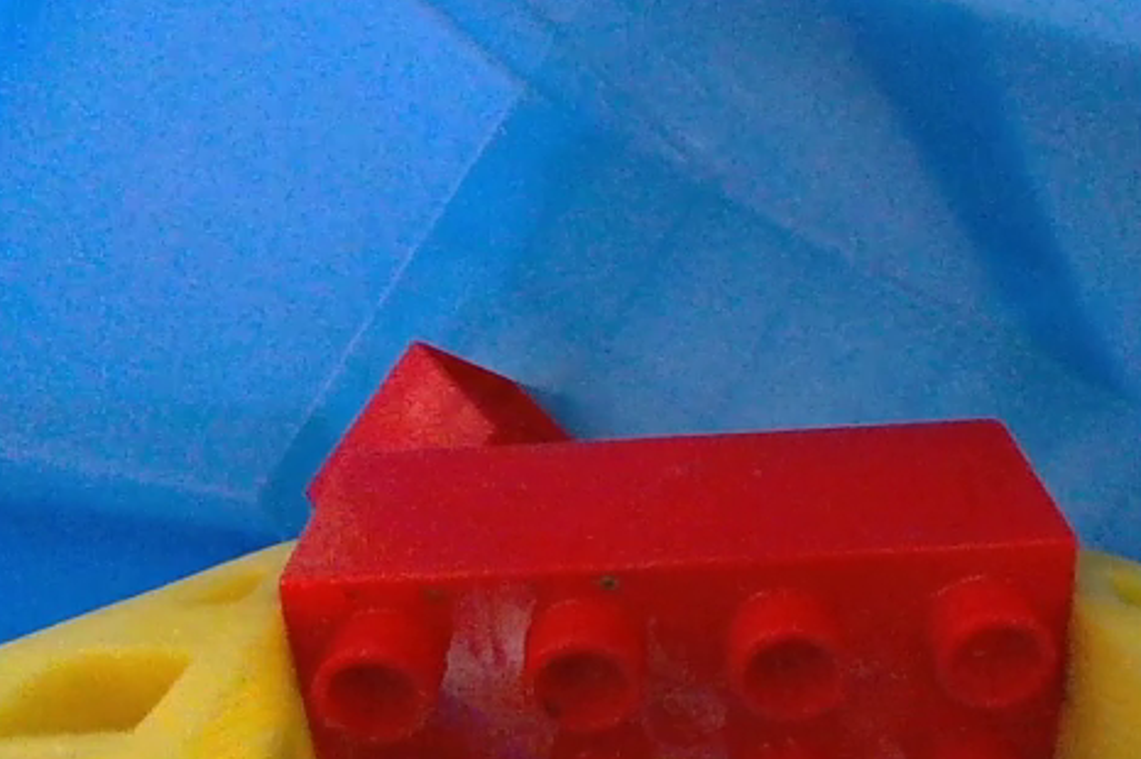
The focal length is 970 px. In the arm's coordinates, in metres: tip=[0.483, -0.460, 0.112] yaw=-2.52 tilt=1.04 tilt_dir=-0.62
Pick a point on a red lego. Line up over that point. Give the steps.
Red lego: pixel (681, 566)
Where the gripper would land: (687, 604)
Gap right in the picture ≈ 0.011 m
Gap up in the picture ≈ 0.000 m
Picture right, in the arm's axes = (cos(yaw), sin(yaw)) = (cos(-2.52), sin(-2.52)) = (-0.813, -0.582)
Picture up, in the arm's axes = (-sin(yaw), cos(yaw)) = (0.582, -0.813)
Move = gap right × picture right + gap up × picture up = 0.011 × (-0.813, -0.582) + 0.000 × (0.582, -0.813) = (-0.009, -0.006) m
New position = tip + move = (0.483, -0.460) + (-0.009, -0.006) = (0.474, -0.466) m
Length of the move = √((-0.009)² + (-0.006)²) = 0.011 m
Lined up to begin with (within 0.02 m)? 0.011 < 0.02, so yes
